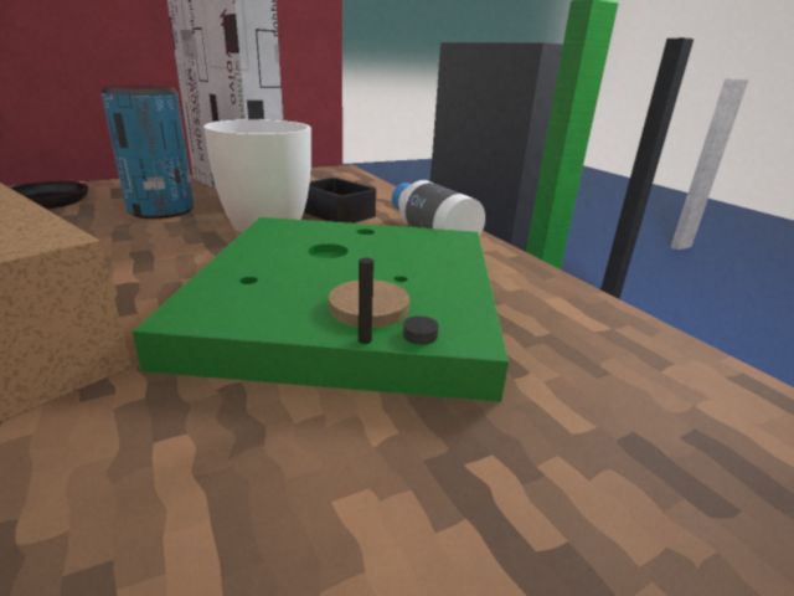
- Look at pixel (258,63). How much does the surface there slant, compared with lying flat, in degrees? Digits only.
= 90
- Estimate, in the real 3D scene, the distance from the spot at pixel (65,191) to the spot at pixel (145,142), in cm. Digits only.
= 17.6
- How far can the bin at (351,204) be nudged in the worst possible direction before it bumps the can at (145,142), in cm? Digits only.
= 11.4
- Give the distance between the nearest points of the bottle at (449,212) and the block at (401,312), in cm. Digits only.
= 0.5
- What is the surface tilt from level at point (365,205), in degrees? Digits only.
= 90
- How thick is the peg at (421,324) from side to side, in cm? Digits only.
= 1.9
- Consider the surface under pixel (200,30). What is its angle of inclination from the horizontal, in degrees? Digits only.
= 90
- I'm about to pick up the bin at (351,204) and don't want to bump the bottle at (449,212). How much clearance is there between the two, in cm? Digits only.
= 2.0
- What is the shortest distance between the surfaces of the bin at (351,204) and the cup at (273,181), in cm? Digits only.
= 1.0
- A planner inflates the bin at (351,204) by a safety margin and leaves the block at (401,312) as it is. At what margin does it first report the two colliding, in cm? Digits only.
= 6.8
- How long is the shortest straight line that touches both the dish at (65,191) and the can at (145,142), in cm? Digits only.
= 5.7
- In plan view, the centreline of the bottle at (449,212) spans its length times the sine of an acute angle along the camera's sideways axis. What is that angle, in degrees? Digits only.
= 33
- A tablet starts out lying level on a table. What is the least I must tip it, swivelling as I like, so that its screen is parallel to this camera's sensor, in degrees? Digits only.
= 63
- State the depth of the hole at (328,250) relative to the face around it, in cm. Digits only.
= 0.7
